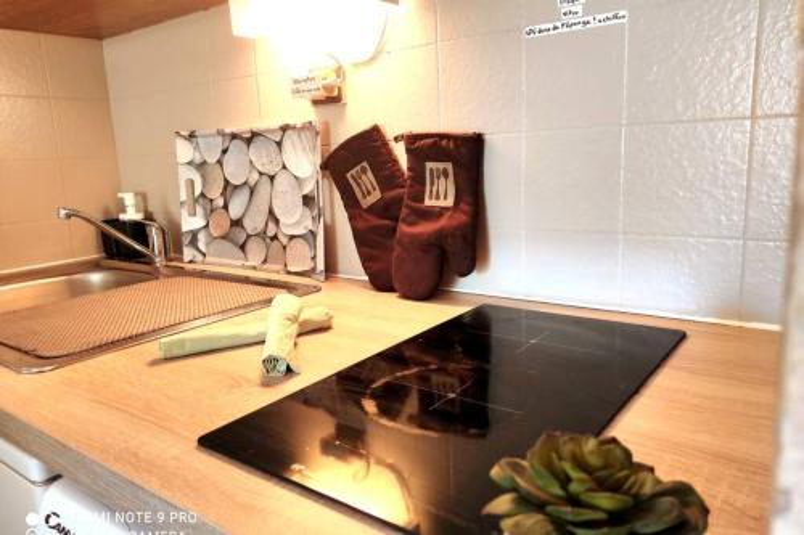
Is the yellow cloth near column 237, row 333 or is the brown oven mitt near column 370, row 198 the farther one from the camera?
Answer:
The brown oven mitt.
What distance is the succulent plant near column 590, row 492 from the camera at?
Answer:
Approximately 60.3 centimeters.
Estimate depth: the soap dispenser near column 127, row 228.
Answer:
Approximately 173.0 centimeters.
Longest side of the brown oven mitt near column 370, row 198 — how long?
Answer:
Approximately 26.3 centimeters.
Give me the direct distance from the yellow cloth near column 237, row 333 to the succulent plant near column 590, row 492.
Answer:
Approximately 60.7 centimeters.
